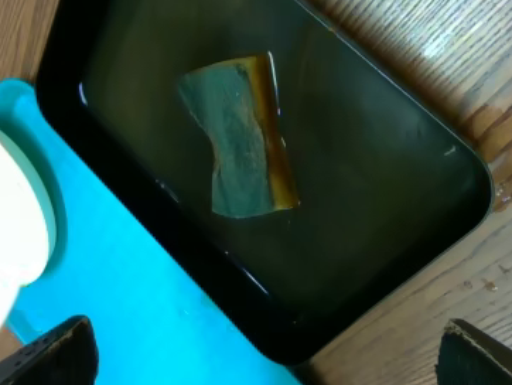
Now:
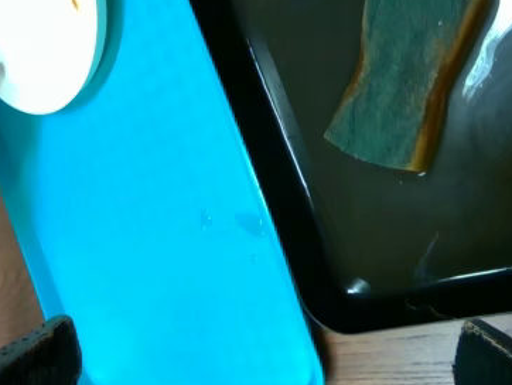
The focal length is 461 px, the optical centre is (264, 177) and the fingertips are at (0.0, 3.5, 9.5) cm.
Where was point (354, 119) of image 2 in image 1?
[223, 190]
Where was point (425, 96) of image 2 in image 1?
[262, 149]
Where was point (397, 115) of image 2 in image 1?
[248, 172]
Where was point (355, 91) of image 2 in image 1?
[216, 168]
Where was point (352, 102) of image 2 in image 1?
[217, 177]
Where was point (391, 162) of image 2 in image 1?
[260, 210]
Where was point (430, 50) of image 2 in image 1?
[243, 115]
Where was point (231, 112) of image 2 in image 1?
[140, 228]
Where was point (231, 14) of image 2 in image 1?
[119, 150]
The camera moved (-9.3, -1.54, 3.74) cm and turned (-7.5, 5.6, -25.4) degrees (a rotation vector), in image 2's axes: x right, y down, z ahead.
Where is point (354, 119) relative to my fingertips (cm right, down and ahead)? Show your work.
Match in image 1: (223, 190)
Lens distortion: small
Corrected for the turn = (223, 190) rotated by (7.5, -5.6, 25.4) degrees = (190, 102)
Disparity in x = 190 - 354 = -164 px
Pixels from centre = 190 - 264 = -74 px
Depth = (focal length · move right - pixels from centre · move ahead) / disparity = (461 · (-9.3) - (-74) · 3.74) / (-164) = (-4287.3 - (-276.76)) / (-164) = -4010.54 / (-164) = 24.5 cm
Right of the camera = (x - centre x) · depth / focal length = (354 - 264) · 24.5 / 461 = 4.8 cm
Down from the camera = (y - centre y) · depth / focal length = (119 - 177) · 24.5 / 461 = -3.1 cm
Offset = (right, down, depth) - fingertips = (4.8, -3.1, 24.5) - (0.0, 3.5, 9.5) = (4.8, -6.6, 15.0) cm
Between the fingers? no
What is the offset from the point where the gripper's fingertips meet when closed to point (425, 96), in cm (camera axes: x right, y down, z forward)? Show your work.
Match in image 1: (262, 149)
Lens distortion: small
Corrected for the turn = (262, 149) rotated by (7.5, -5.6, 25.4) degrees = (244, 81)
Disparity in x = 244 - 425 = -181 px
Pixels from centre = 244 - 264 = -20 px
Depth = (focal length · move right - pixels from centre · move ahead) / disparity = (461 · (-9.3) - (-20) · 3.74) / (-181) = (-4287.3 - (-74.8)) / (-181) = -4212.5 / (-181) = 23.3 cm
Right of the camera = (x - centre x) · depth / focal length = (425 - 264) · 23.3 / 461 = 8.1 cm
Down from the camera = (y - centre y) · depth / focal length = (96 - 177) · 23.3 / 461 = -4.1 cm
Offset = (right, down, depth) - fingertips = (8.1, -4.1, 23.3) - (0.0, 3.5, 9.5) = (8.1, -7.6, 13.8) cm
Between the fingers? no
